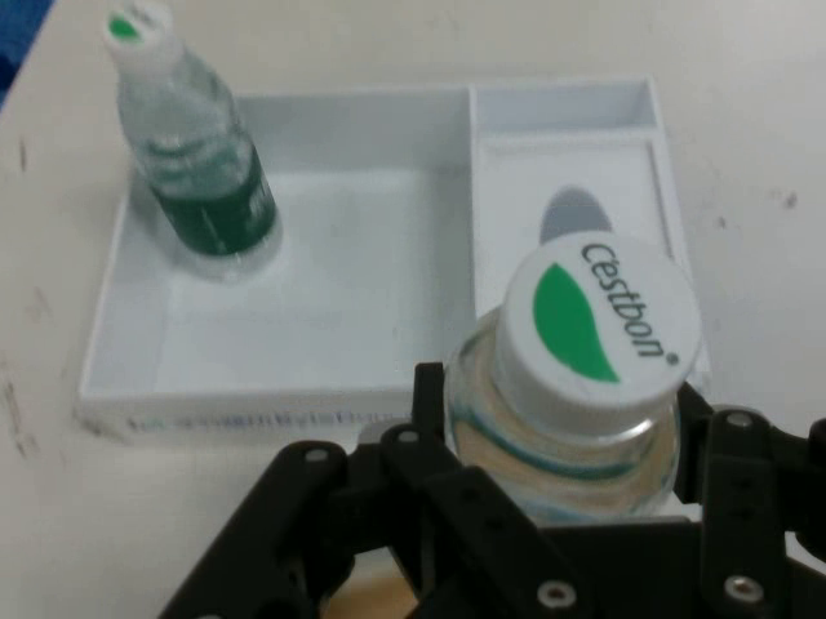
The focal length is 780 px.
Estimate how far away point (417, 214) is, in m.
0.515
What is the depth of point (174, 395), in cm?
37.7
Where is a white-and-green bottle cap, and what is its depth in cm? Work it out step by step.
Position in the image: (598, 332)
Endpoints: (575, 434), (620, 238)
Apparent span = √((620 - 575)² + (434 - 238)²) = 201 px
Real span ≈ 3.8 cm
Depth = focal length × real span / apparent span = 780 × 3.8 / 201 = 14.7 cm
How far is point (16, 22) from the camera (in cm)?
69.4
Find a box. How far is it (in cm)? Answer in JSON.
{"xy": [411, 192], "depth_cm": 52.5}
